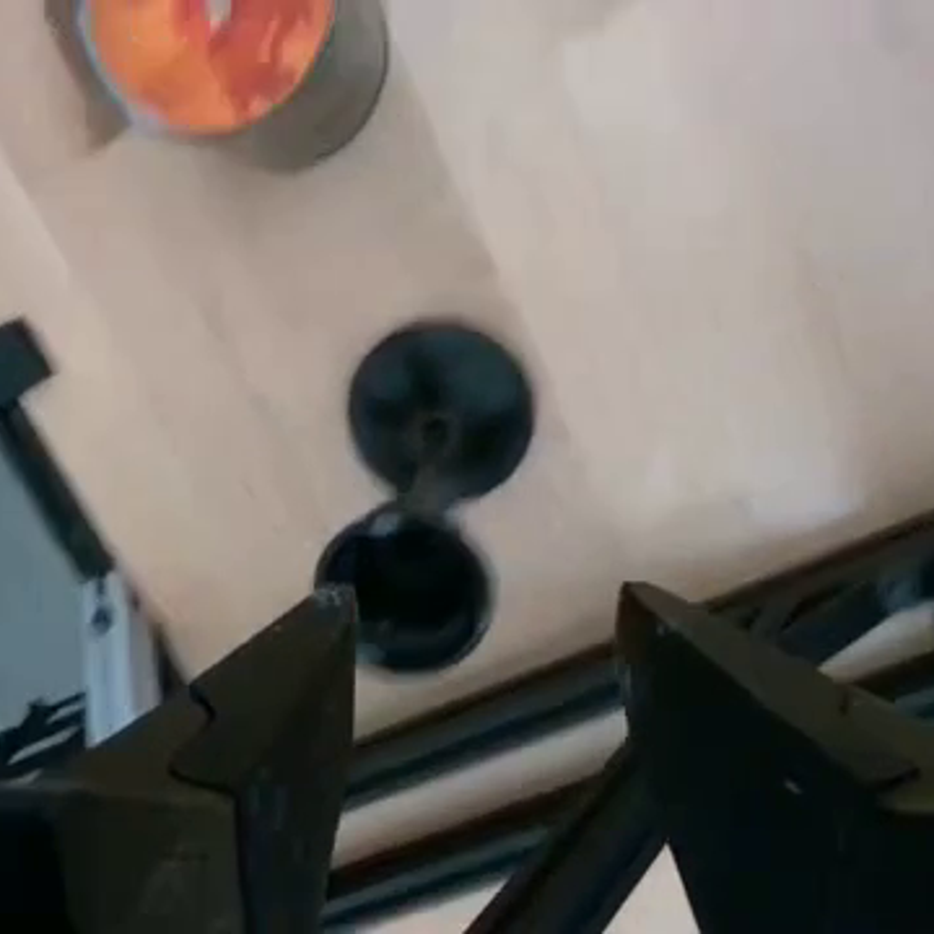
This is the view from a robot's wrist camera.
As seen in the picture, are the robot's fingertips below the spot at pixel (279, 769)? no
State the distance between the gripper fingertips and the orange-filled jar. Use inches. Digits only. 7
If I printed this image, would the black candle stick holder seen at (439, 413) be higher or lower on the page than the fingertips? higher
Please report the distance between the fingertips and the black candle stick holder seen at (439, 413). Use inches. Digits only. 8
